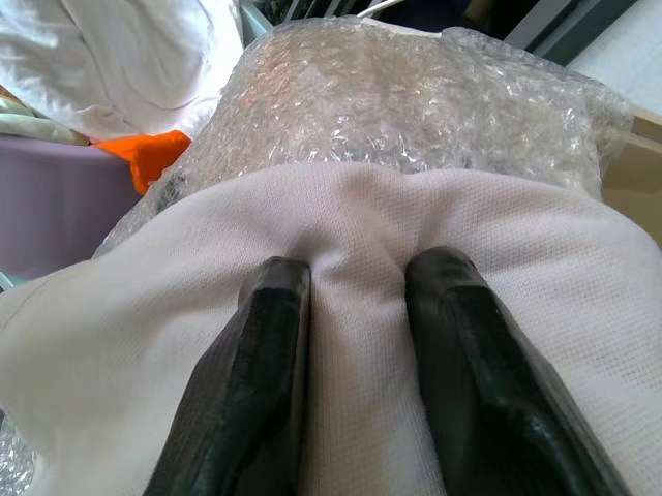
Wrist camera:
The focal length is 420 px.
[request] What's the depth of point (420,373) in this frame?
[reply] 8.1 cm
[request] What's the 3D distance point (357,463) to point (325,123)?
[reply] 9.5 cm
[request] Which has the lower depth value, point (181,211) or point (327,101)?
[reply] point (181,211)
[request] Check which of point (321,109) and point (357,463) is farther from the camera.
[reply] point (321,109)
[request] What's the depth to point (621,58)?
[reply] 59.9 cm
